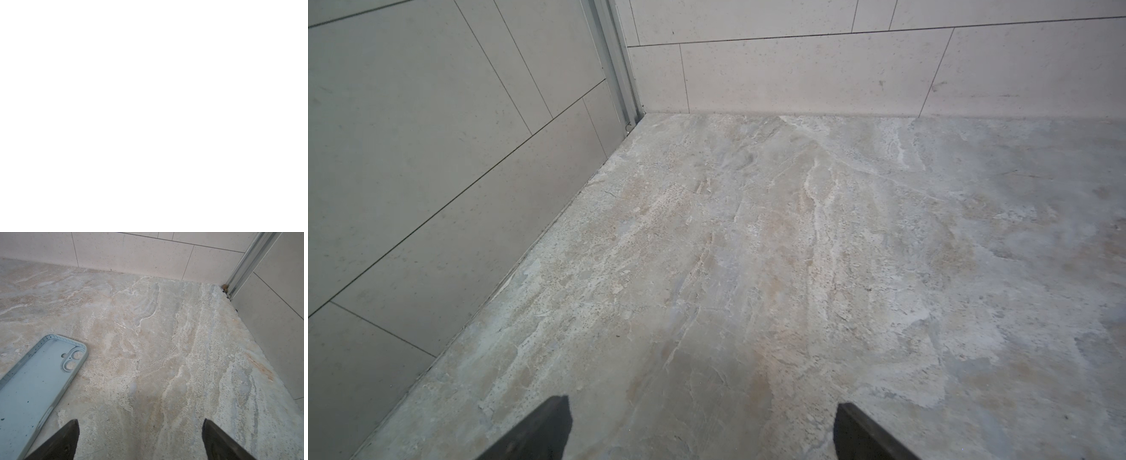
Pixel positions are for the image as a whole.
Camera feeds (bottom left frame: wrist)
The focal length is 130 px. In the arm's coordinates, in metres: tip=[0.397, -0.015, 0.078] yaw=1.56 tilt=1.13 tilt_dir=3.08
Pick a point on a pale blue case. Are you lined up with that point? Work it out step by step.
Pale blue case: at (21, 390)
Where the gripper would land if lowered vertically: (130, 440)
Gap right in the picture ~ -0.140 m
Gap up in the picture ~ 0.050 m
Picture right, in the arm's axes = (cos(yaw), sin(yaw)) = (cos(1.56), sin(1.56)) = (0.011, 1.000)
Picture up, in the arm's axes = (-sin(yaw), cos(yaw)) = (-1.000, 0.011)
Move = gap right * picture right + gap up * picture up = -0.140 * (0.011, 1.000) + 0.050 * (-1.000, 0.011) = (-0.052, -0.139) m
Goal = tip + move = (0.397, -0.015) + (-0.052, -0.139) = (0.345, -0.154) m
Distance to move = sqrt((-0.052)**2 + (-0.139)**2) = 0.148 m
Lined up (within 0.02 m)? 0.148 >= 0.02, so no
